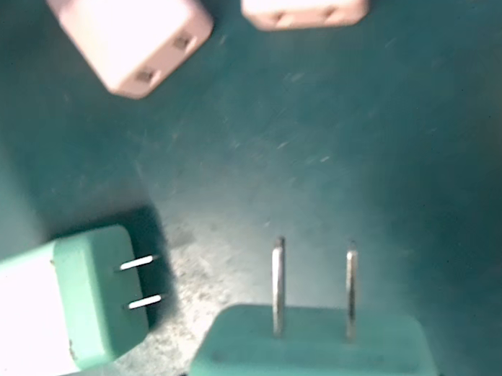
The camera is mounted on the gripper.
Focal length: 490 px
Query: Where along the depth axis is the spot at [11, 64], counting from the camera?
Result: Roughly 21.3 centimeters from the viewpoint.
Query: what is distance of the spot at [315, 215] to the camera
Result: Looks like 17.7 centimeters.
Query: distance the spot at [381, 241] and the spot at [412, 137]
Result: Roughly 3.6 centimeters in a straight line.
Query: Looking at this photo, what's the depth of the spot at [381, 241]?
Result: The camera is 17.1 centimeters from the spot at [381, 241].
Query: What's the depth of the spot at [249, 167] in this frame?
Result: About 18.4 centimeters.
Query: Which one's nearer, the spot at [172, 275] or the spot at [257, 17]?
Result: That would be the spot at [257, 17].
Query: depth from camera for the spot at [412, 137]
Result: Around 16.7 centimeters.
